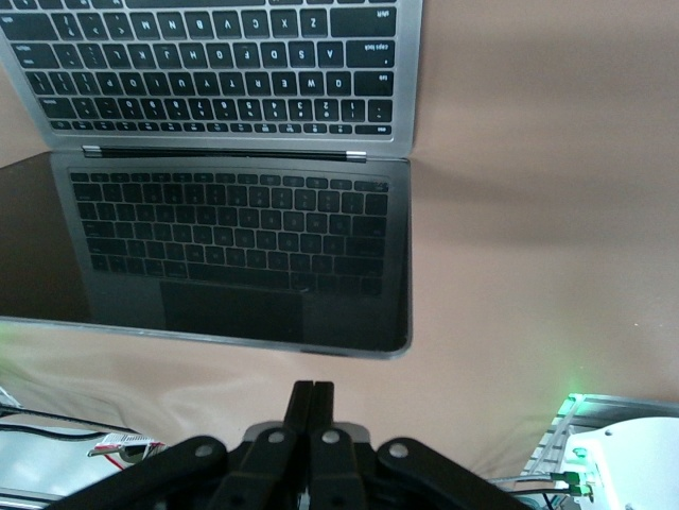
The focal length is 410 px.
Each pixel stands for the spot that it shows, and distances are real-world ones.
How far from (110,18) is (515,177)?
0.30 meters

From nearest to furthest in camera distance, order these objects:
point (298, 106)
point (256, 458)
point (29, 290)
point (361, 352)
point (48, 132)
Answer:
point (256, 458)
point (361, 352)
point (29, 290)
point (298, 106)
point (48, 132)

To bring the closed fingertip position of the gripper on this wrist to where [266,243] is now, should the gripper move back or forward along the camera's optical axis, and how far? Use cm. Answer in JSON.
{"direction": "forward", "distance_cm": 4.3}

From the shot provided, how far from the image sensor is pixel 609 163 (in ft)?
0.97

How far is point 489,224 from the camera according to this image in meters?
0.34

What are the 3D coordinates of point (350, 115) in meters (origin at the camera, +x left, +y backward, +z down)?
(-0.006, -0.289, -0.099)

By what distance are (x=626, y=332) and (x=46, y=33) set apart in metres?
0.54

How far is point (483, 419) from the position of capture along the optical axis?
0.52 metres

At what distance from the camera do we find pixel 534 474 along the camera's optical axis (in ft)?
1.93

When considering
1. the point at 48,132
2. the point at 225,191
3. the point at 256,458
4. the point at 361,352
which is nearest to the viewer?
the point at 256,458

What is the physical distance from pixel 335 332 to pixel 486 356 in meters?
0.34

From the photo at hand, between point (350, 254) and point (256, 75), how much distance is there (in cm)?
16.0

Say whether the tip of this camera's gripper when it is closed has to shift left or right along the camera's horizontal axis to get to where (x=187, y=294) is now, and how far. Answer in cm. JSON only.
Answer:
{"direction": "left", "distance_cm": 5.4}

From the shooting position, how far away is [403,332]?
5.92 inches

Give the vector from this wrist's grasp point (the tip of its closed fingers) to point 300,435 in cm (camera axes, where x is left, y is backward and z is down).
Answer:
(0.2, 4.1, -0.6)

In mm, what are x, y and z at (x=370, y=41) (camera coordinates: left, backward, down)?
(-18, -257, -135)

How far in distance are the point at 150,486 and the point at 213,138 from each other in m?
0.27

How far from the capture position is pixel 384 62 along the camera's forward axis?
264 mm

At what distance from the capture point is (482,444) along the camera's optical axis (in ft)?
1.85

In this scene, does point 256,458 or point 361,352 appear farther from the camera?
point 361,352

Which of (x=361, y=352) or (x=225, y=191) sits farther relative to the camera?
(x=225, y=191)

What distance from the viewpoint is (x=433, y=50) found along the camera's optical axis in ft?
0.86

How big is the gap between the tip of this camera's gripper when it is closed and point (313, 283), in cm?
5.0

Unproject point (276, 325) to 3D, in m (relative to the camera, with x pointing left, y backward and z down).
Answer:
(0.025, -0.154, 0.026)

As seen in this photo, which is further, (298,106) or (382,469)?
(298,106)

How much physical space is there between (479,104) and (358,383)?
352mm

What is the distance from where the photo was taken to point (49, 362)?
0.57m
